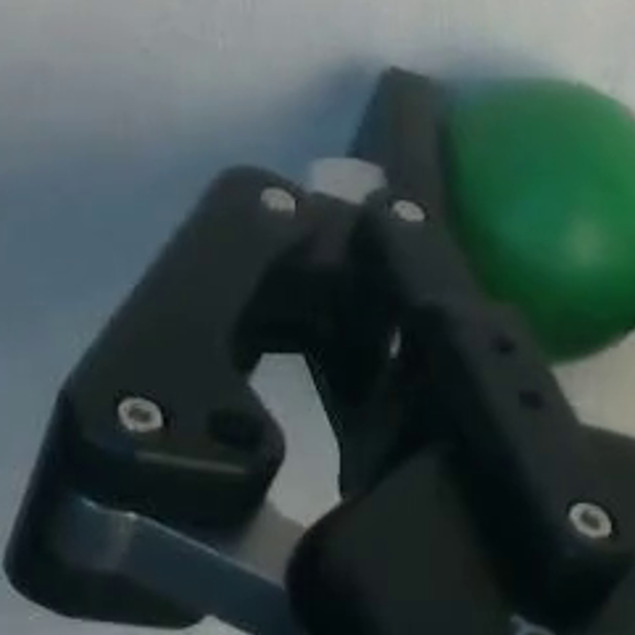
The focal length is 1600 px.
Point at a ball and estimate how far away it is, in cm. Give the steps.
Location: (565, 209)
Edge pixels: (556, 79), (579, 357)
Size in pixels = √((579 - 556)² + (357 - 79)²) = 279 px
Actual size ≈ 4.3 cm
Depth = focal length × actual size / size in pixels = 1600 × 4.3 / 279 = 24.7 cm
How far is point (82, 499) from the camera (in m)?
0.151
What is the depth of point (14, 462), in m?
0.306
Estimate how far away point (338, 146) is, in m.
0.267
